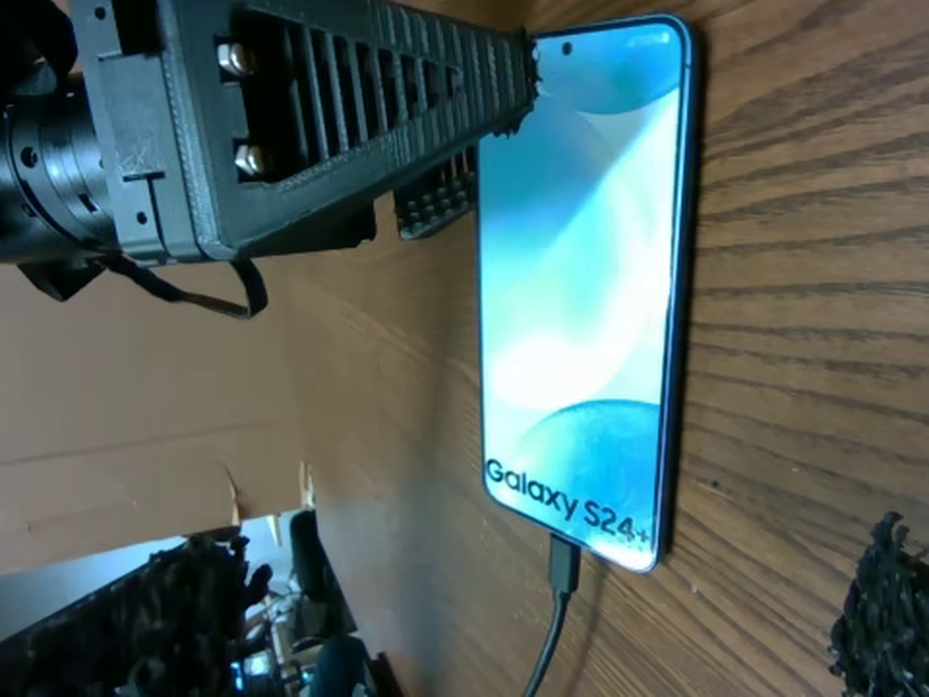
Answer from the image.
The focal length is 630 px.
the phone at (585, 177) along-axis offset from the jaw tips:
11 cm
the phone up/down from approach axis (gripper frame):
up by 4 cm
the phone lateral offset from the gripper axis:
right by 1 cm
